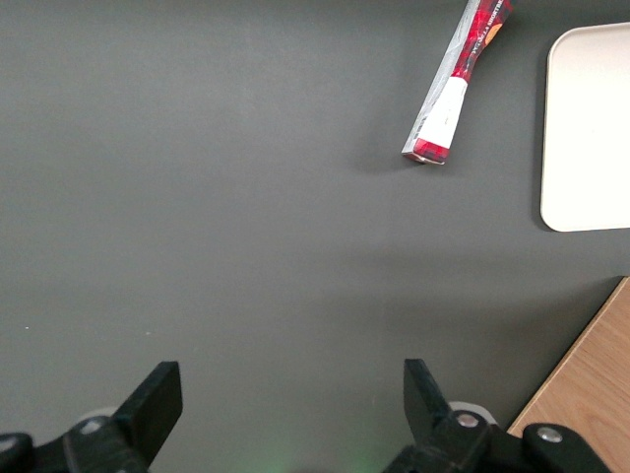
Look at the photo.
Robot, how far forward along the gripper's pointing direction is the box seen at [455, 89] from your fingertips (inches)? The fingertips would draw level with the box seen at [455, 89] after a forward move of 11.3 inches.
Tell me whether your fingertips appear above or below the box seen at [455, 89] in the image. The fingertips appear below the box seen at [455, 89] in the image.
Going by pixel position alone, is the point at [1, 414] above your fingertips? No.
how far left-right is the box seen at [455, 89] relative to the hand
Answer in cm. To be in line with the box seen at [455, 89], the fingertips should slide 16.5 centimeters right.
